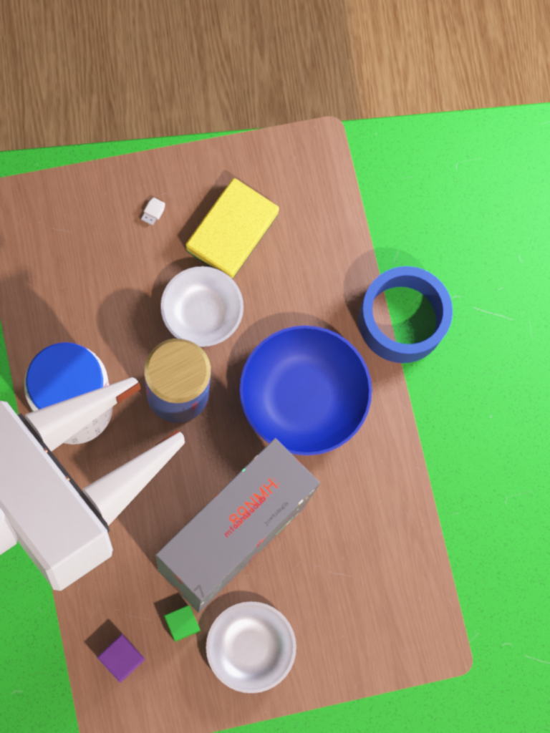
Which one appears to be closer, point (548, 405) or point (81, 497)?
point (81, 497)

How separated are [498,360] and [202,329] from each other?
1.063ft

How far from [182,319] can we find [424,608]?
401 millimetres

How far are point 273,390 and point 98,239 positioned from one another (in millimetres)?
254

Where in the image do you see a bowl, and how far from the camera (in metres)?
(306, 389), 1.667 metres

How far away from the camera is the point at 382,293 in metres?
1.699

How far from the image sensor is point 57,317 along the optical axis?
5.483 feet

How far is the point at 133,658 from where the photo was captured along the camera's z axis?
1567 mm

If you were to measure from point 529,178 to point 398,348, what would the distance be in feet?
0.872

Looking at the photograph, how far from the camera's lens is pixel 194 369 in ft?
5.065

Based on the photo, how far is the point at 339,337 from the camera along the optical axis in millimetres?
1650

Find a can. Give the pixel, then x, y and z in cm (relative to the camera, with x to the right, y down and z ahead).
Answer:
[177,380], at (-9.6, 1.4, 154.0)

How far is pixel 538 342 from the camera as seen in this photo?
169.8 centimetres

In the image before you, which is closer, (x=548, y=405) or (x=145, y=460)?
(x=145, y=460)

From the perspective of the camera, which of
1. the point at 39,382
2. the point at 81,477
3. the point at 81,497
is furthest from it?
the point at 81,477

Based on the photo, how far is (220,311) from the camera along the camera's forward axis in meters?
1.680

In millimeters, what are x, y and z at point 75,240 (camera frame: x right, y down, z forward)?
(-218, -137, 1690)

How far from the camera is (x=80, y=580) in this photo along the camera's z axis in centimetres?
161.4

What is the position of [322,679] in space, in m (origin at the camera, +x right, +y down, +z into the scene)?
(0.049, 0.325, 1.607)
